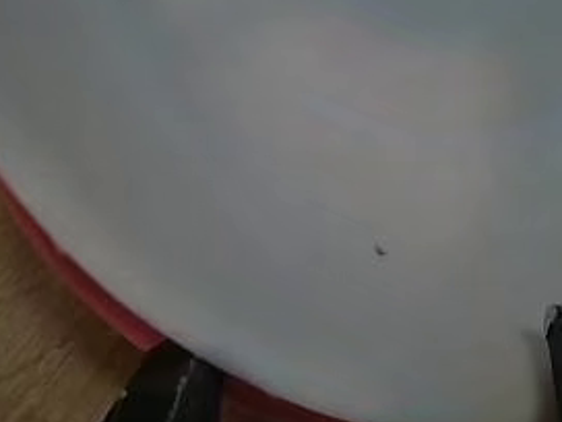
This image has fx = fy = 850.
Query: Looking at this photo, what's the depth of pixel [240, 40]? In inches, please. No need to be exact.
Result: Maybe 5 in.
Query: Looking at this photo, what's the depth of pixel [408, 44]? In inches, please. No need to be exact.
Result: Maybe 5 in.
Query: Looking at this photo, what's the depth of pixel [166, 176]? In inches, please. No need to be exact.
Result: Maybe 4 in.
